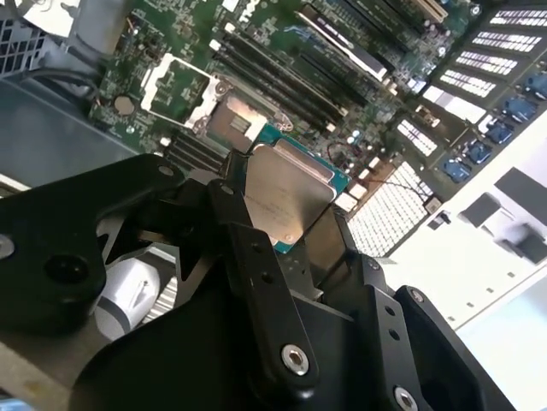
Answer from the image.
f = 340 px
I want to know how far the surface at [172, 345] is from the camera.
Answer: Roughly 2.5 in.
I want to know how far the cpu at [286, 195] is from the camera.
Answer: Roughly 5.8 in.
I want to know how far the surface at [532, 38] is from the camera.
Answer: Roughly 10.2 in.
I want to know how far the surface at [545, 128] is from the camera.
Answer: Roughly 9.0 in.
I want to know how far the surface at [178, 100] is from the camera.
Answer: Roughly 14.3 in.
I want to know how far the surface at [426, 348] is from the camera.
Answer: Roughly 3.8 in.
